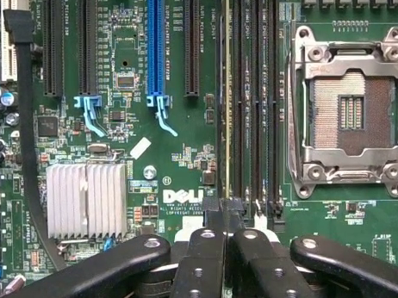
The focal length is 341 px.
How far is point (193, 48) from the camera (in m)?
0.20
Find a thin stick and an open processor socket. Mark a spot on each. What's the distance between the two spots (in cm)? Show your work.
Thin stick: pixel (227, 84), depth ≈ 19.8 cm
Open processor socket: pixel (353, 114), depth ≈ 20.3 cm
Gap in the image plane ≈ 7.8 cm
Depth gap = 20.3 - 19.8 = 0.5 cm
Total distance = sqrt(gap in the image plane^2 + depth gap^2) = sqrt(7.8^2 + 0.5^2) = 7.8 cm
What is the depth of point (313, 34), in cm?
20.3
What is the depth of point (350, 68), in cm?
20.0
